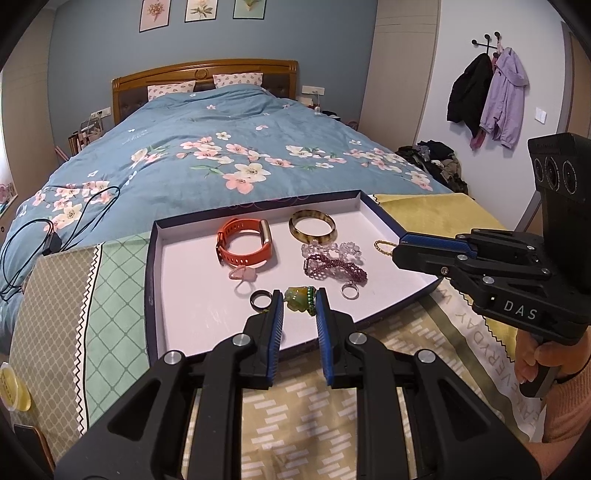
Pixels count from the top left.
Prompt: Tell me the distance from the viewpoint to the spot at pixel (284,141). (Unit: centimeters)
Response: 90.3 centimeters

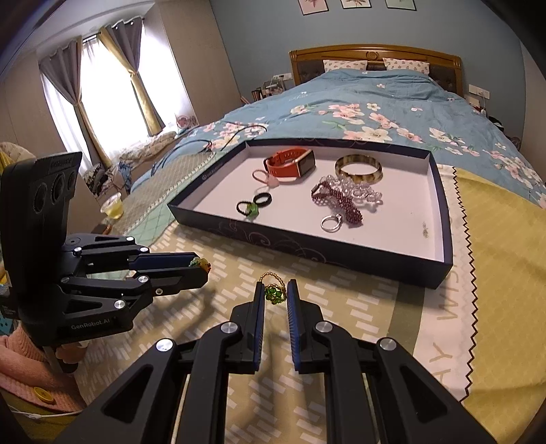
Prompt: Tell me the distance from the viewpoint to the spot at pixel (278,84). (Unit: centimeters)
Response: 206.1 centimeters

